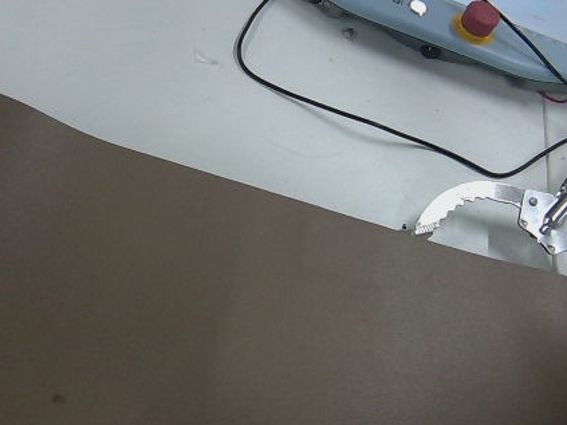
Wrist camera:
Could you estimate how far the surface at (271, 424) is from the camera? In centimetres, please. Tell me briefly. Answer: Roughly 24.5cm from the viewpoint.
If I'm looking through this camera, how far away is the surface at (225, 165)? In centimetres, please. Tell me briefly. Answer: The camera is 43.0cm from the surface at (225, 165).
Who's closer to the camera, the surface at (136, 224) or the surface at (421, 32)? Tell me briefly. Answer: That's the surface at (136, 224).
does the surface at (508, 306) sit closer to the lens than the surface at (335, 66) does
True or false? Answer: true
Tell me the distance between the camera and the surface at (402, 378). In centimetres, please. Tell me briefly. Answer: The depth is 26.8cm.
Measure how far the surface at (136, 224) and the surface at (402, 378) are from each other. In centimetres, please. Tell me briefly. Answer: 13.3cm
